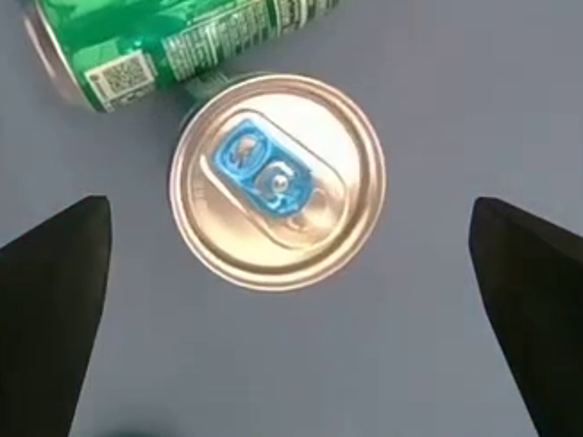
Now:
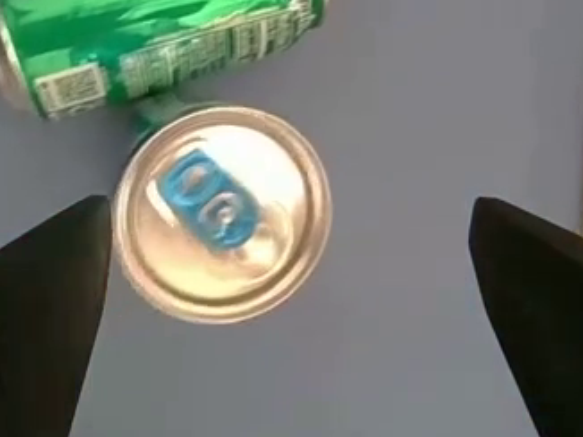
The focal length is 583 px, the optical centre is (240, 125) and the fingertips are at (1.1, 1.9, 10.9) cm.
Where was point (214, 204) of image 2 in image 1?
[266, 173]
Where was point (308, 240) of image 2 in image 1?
[365, 203]
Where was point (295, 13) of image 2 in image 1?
out of view
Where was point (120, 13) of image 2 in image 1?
out of view
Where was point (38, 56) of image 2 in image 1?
[84, 50]
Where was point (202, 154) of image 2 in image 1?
[250, 125]
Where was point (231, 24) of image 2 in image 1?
out of view
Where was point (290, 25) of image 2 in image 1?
out of view
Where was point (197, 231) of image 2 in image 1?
[252, 202]
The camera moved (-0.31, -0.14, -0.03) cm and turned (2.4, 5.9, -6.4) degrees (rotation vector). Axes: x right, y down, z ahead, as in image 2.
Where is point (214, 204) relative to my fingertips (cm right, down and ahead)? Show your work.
In image 1: (266, 173)
Lens distortion: small
Without the rotation = (266, 173) rotated by (-2.4, -5.9, 6.4) degrees = (199, 197)
Shift in x = 199 − 214 = -15 px
Pixels from centre = 199 − 240 = -41 px
Depth = (focal length × move right − pixels from centre × move ahead) ÷ shift = (583 × (-0.31) − (-41) × (-0.03)) ÷ (-15) = (-180.73 − 1.23) ÷ (-15) = -181.96 ÷ (-15) = 12.1 cm
Right of the camera = (x − centre x) × depth ÷ focal length = (214 − 240) × 12.1 ÷ 583 = -0.5 cm
Down from the camera = (y − centre y) × depth ÷ focal length = (204 − 125) × 12.1 ÷ 583 = 1.6 cm
From the fingertips = (right, down, depth) − fingertips = (-0.5, 1.6, 12.1) − (1.1, 1.9, 10.9) = (-1.6, -0.3, 1.2) cm
Between the fingers? maybe
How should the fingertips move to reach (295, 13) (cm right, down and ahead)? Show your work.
In image 1: out of view, so can't triangulate
Depth by eye ≈ 20.7 cm
Right of the camera = (x − centre x) × depth ÷ focal length = (295 − 240) × 20.7 ÷ 583 = 2.0 cm
Down from the camera = (y − centre y) × depth ÷ focal length = (13 − 125) × 20.7 ÷ 583 = -4.0 cm
From the fingertips = (right, down, depth) − fingertips = (2.0, -4.0, 20.7) − (1.1, 1.9, 10.9) = (0.9, -5.9, 9.8) cm
Between the fingers? no
